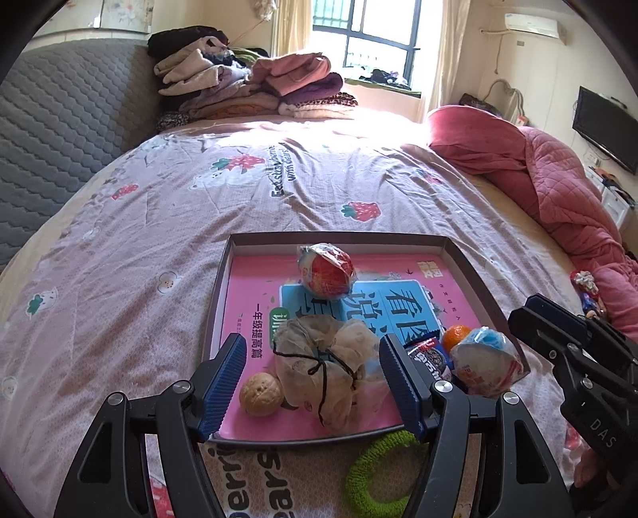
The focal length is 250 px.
The camera sees the point at column 308, row 352 at a depth of 174 millimetres.
Checking the point at column 145, row 324 against the point at column 159, row 132, the farther from the camera turns out to be the point at column 159, row 132.
From where the picture was taken, the point at column 400, row 175 is about 519 millimetres away.
From the camera's viewpoint, the farther of the point at column 268, row 146 and the point at column 284, row 275 is the point at column 268, row 146.
The distance from the point at column 159, row 132 to the point at column 308, row 352 is 1247 millimetres.
Along the camera's viewing axis, the point at column 426, row 125 is 747 millimetres out.
Between the point at column 284, row 275 and the point at column 426, row 125, the distance is 866 millimetres.
